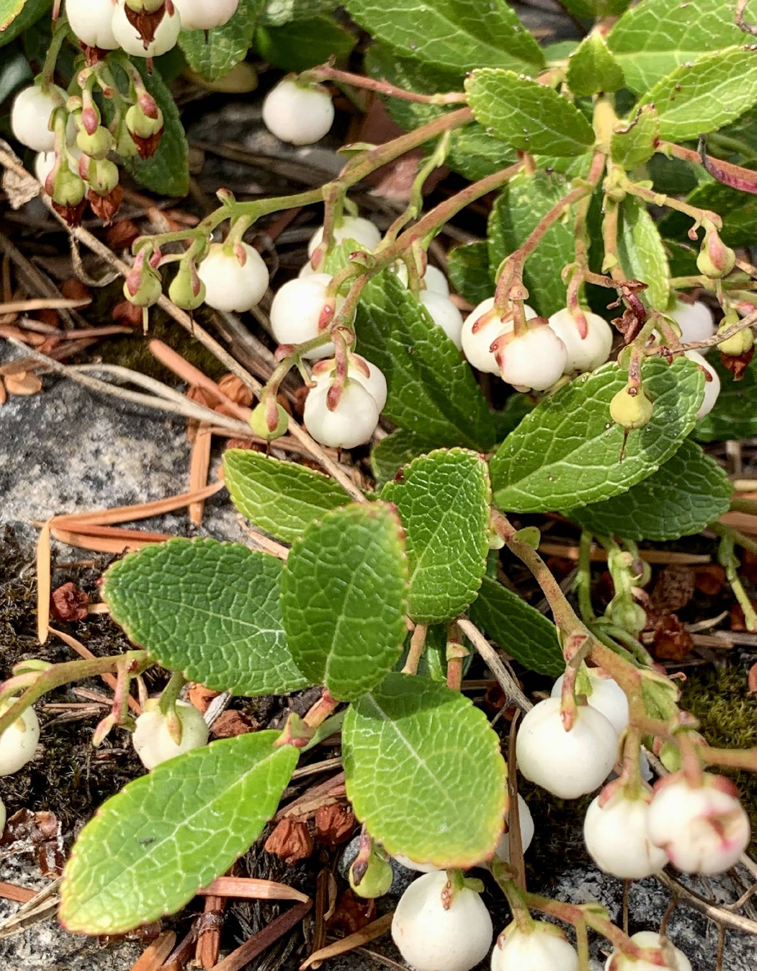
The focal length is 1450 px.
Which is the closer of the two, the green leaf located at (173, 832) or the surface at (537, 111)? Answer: the green leaf located at (173, 832)
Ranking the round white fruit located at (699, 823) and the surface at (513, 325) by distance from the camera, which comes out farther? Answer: the surface at (513, 325)
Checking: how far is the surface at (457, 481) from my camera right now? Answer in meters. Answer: 0.144 meters
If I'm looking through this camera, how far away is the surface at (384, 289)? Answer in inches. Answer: 6.3 inches
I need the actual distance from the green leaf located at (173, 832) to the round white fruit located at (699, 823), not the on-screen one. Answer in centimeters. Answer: 4.7 centimeters
